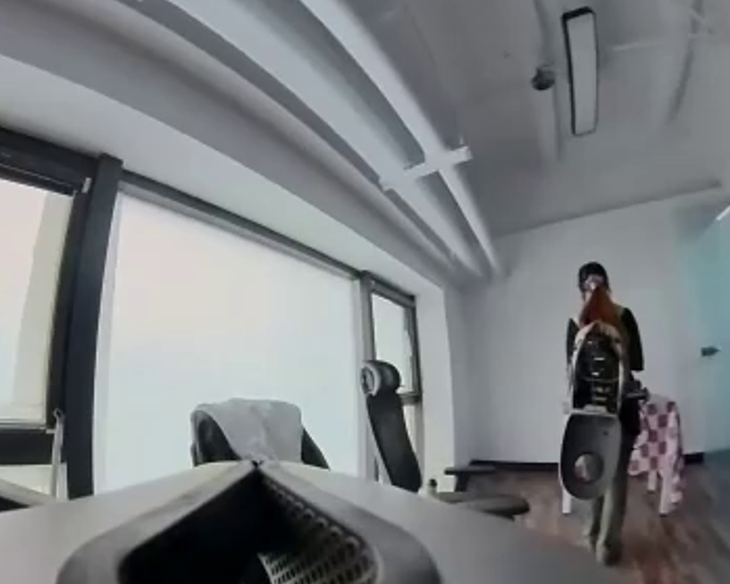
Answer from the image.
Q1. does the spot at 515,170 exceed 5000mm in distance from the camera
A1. No

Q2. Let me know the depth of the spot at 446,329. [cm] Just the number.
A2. 267.1

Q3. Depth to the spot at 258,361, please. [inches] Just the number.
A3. 50.8

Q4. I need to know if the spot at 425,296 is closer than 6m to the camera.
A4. Yes

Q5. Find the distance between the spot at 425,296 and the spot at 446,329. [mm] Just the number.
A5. 334

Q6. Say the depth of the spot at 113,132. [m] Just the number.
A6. 0.662

